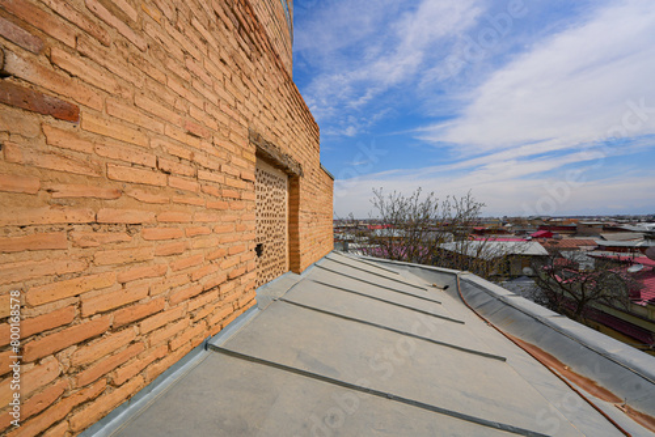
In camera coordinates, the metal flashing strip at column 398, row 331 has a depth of 7.2 feet.
